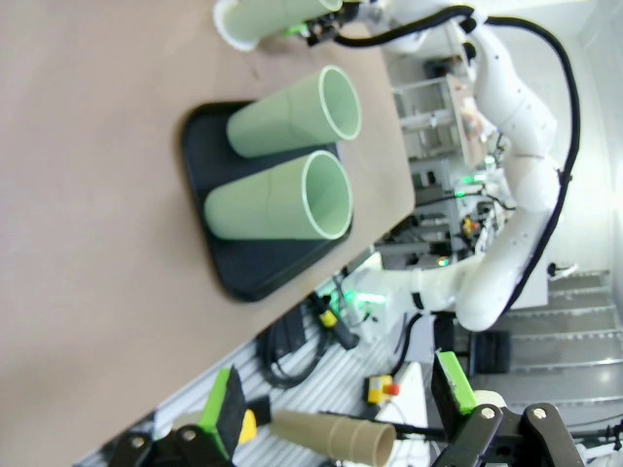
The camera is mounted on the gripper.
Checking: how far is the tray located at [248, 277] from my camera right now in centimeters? 46.4 cm.
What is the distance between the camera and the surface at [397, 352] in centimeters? 119.8 cm.
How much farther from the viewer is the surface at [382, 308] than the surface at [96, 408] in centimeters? 63.1 cm.
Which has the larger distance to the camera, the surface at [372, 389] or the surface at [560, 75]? The surface at [560, 75].
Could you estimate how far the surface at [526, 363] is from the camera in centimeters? 291.1 cm.
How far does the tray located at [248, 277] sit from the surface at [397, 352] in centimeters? 90.4 cm.
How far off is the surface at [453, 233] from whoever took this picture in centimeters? 208.9 cm.
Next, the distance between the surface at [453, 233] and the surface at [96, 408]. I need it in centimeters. 212.6 cm.
